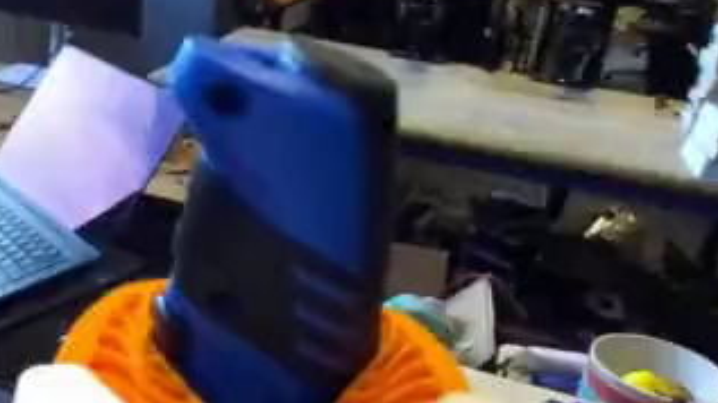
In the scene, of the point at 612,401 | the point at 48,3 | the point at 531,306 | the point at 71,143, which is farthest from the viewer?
the point at 531,306

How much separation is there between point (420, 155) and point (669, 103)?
3.457ft

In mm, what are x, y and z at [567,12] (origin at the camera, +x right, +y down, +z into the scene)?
(638, -589, 2728)

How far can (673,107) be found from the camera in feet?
9.017

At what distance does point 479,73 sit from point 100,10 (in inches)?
55.21

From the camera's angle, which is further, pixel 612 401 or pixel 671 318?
pixel 671 318

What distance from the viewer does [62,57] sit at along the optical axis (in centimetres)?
108.8

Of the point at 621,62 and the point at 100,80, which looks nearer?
the point at 100,80

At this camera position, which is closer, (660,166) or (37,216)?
(37,216)

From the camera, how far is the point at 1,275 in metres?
0.851

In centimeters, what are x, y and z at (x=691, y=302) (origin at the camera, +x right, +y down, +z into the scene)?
(90.5, 28.1, 241.4)

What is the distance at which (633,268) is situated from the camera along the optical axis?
2.477m

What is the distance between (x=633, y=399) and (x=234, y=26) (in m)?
2.322

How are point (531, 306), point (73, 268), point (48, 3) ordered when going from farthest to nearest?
point (531, 306)
point (48, 3)
point (73, 268)

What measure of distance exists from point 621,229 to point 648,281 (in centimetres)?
17.1

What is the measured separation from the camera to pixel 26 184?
3.355 feet

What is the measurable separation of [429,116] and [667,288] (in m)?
0.844

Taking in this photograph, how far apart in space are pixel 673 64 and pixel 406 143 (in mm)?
1935

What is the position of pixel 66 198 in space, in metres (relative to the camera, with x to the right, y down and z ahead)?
(-0.358, -0.005, 0.980)

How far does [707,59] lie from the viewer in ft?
7.794

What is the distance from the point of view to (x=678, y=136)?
2402mm

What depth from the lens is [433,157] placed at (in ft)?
6.985

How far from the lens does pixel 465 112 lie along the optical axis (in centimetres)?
234.1
